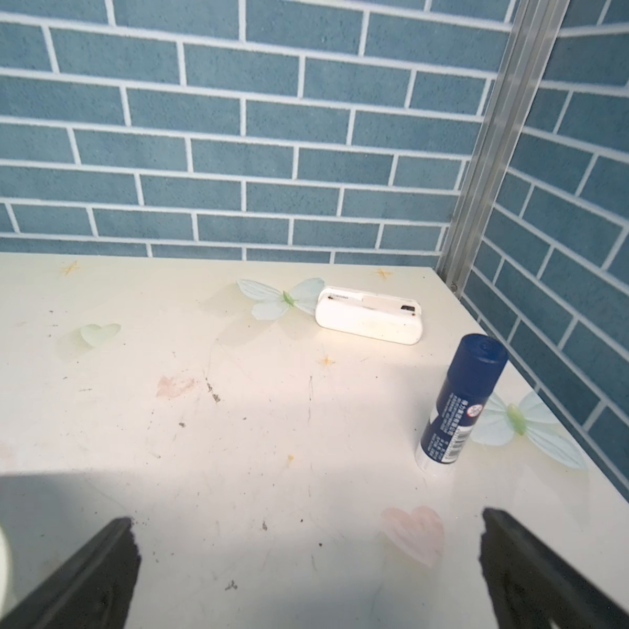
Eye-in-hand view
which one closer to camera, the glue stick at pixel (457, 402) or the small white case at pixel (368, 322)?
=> Should be the glue stick.
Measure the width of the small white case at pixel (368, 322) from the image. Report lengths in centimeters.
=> Probably around 4.2 centimetres.
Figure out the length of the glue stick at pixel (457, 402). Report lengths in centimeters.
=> Probably 9.4 centimetres.
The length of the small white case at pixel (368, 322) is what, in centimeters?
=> Roughly 10.2 centimetres at its longest.
